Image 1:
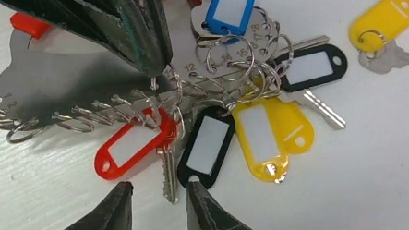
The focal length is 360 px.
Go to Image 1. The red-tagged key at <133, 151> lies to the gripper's left.
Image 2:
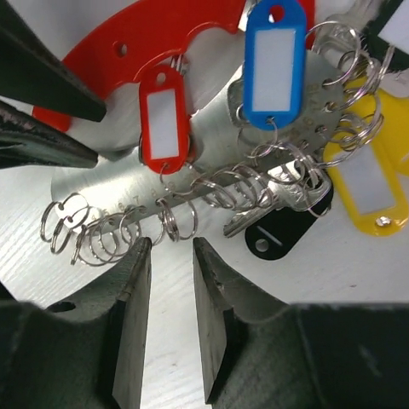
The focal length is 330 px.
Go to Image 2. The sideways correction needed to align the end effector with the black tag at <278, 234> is five centimetres to the right.
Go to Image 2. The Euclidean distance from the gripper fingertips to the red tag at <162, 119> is five centimetres.
